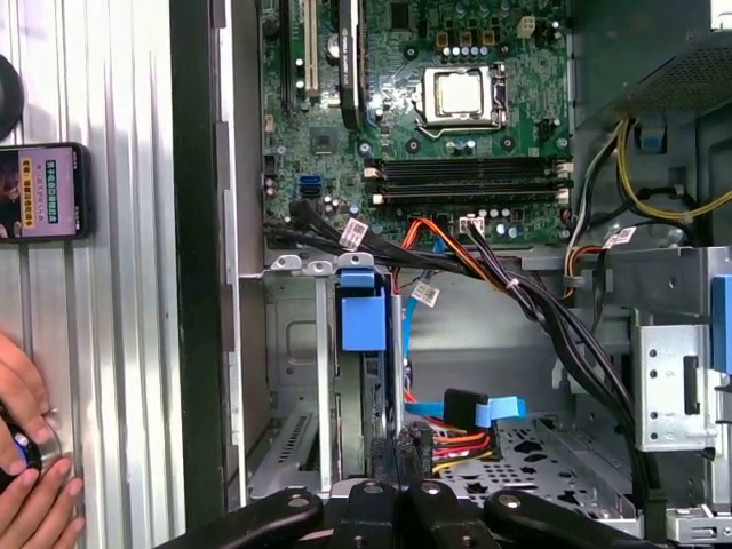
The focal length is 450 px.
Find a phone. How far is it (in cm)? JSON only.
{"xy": [44, 177], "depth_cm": 36.8}
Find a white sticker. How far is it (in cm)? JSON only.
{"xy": [426, 294], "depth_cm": 32.3}
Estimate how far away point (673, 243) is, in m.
0.304
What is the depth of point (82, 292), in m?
0.383
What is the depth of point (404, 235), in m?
0.359
